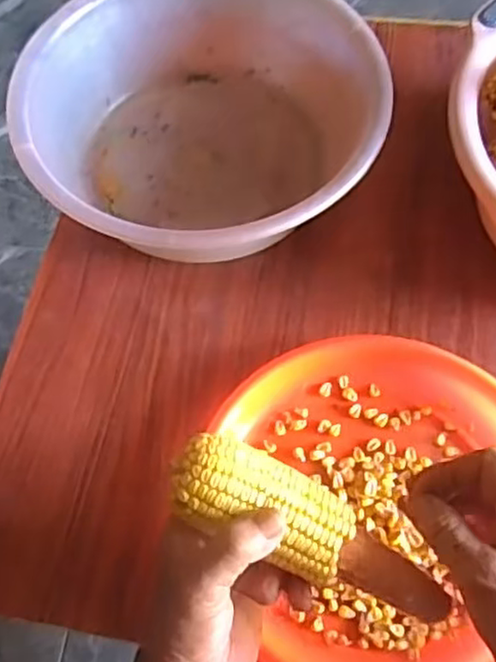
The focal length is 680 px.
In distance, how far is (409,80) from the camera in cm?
64.8

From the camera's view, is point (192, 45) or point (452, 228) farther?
point (192, 45)

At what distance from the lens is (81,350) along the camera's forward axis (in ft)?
1.732

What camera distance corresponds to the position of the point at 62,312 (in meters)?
0.544

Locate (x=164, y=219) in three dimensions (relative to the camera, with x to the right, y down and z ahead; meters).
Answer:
(-0.072, -0.092, 0.581)

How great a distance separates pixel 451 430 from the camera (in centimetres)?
49.1

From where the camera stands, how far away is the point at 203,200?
59.4cm

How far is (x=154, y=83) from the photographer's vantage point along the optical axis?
0.644m

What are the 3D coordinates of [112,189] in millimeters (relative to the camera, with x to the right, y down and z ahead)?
(-118, -121, 595)

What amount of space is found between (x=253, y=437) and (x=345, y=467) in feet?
0.220

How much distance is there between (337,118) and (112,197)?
0.208m

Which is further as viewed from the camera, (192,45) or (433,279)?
(192,45)

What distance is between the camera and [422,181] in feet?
1.975

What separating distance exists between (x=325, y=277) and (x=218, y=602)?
301mm

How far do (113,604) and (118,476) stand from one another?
0.286 feet

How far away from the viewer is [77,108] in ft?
1.955

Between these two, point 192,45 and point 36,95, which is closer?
point 36,95

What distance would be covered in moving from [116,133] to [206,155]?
8.5cm

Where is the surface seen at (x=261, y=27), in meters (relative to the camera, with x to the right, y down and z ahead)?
(0.011, -0.270, 0.633)

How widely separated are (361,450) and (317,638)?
0.128 m

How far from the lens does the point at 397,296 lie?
549 millimetres
